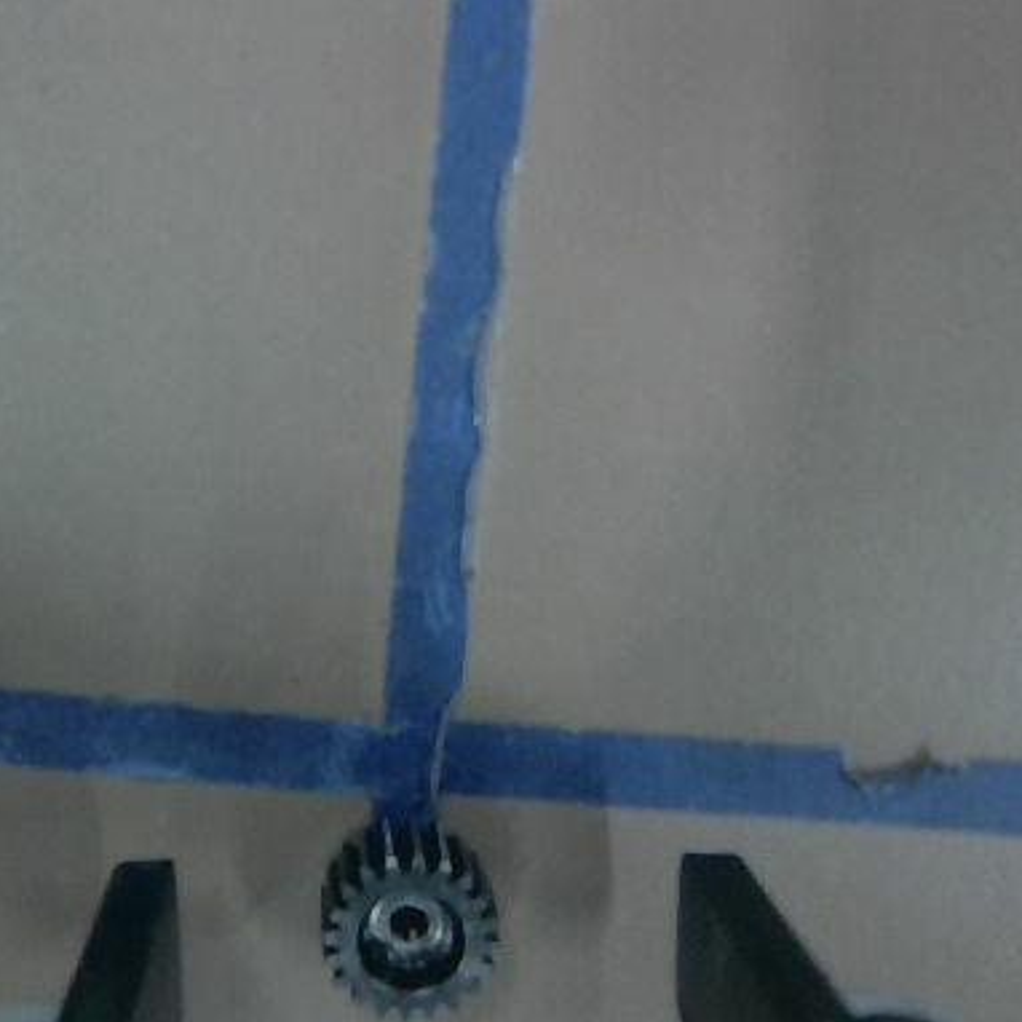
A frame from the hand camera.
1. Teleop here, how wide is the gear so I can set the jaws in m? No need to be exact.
0.02 metres
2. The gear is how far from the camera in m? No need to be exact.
0.15 metres
